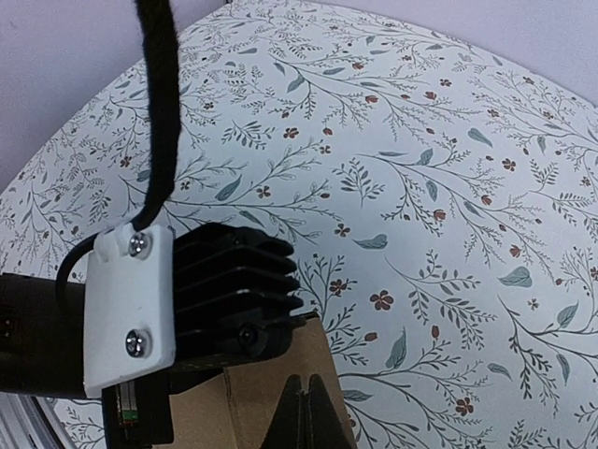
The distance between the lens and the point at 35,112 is 40 cm.
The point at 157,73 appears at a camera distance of 5 cm.
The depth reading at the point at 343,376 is 21 cm.
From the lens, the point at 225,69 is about 42 cm away.
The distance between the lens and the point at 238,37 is 47 cm.
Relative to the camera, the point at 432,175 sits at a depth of 28 cm.
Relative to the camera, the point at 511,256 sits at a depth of 23 cm.
